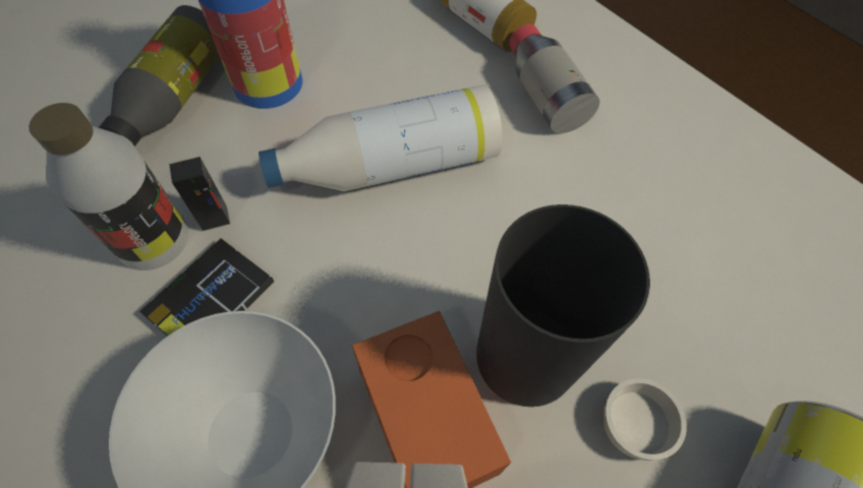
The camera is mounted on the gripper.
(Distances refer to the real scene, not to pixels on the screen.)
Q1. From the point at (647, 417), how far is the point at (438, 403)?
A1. 0.154 m

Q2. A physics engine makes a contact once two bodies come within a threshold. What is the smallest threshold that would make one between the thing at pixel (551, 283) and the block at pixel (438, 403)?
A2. 0.017 m

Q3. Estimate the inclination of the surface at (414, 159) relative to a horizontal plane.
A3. 73 degrees

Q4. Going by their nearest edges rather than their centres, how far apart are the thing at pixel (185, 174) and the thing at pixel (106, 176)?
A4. 0.011 m

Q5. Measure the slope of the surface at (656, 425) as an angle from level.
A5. 0 degrees

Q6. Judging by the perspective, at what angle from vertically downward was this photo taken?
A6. 30 degrees

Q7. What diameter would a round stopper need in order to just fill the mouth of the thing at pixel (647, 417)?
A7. 0.046 m

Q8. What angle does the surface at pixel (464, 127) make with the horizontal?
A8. 41 degrees

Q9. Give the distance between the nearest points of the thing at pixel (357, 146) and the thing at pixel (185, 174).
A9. 0.038 m

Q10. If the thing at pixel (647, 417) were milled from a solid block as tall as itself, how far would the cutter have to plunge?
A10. 0.015 m

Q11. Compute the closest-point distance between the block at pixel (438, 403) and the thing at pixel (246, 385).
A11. 0.019 m

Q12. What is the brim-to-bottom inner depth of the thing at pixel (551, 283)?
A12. 0.139 m

